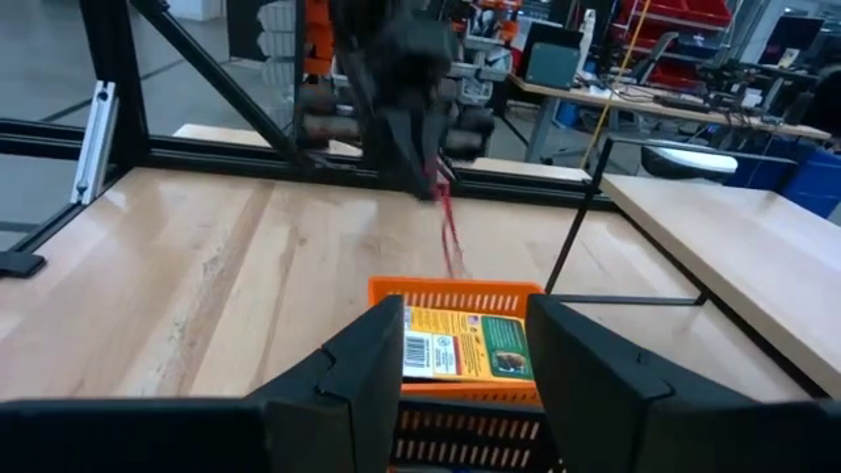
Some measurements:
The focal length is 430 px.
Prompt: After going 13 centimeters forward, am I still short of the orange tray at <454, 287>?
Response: Yes

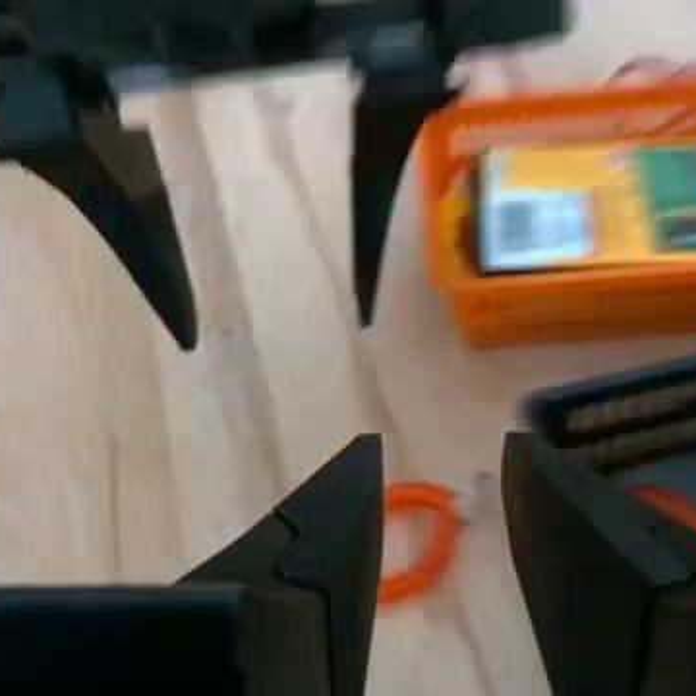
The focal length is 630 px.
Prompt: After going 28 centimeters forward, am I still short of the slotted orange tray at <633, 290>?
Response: No

